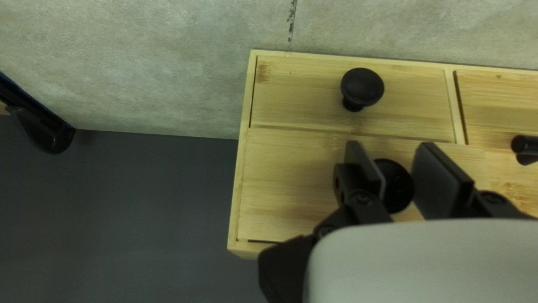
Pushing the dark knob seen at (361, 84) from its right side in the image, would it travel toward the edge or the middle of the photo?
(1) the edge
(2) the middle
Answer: (2)
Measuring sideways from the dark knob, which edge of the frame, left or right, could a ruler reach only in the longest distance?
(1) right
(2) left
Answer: (2)
